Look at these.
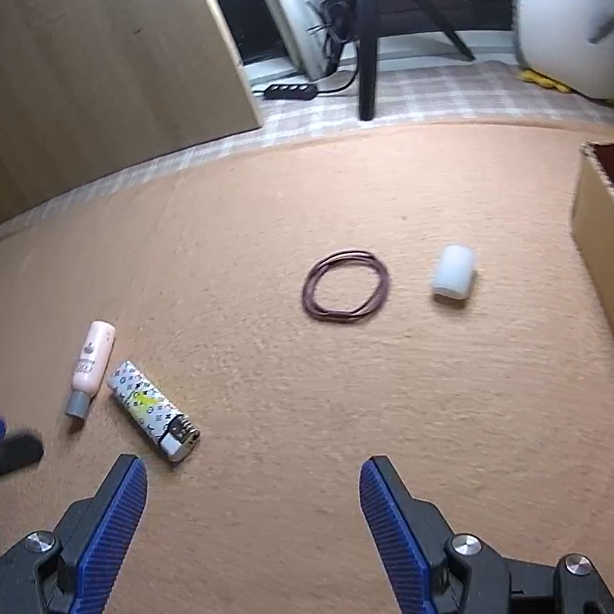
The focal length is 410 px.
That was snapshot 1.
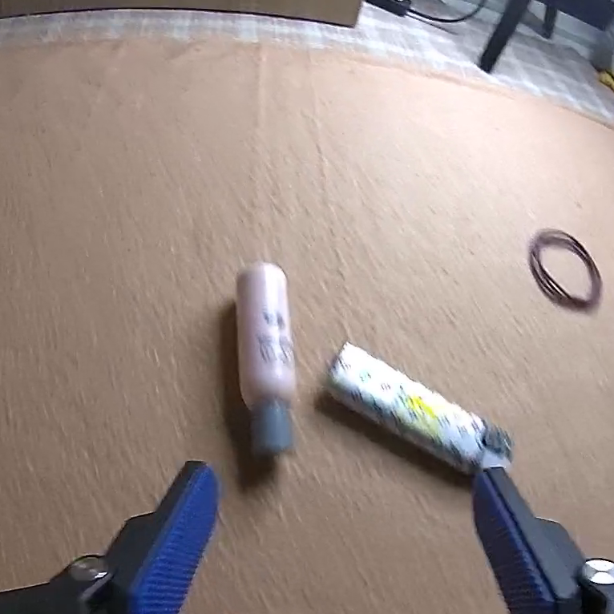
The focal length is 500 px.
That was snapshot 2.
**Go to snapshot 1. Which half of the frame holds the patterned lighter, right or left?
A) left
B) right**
A

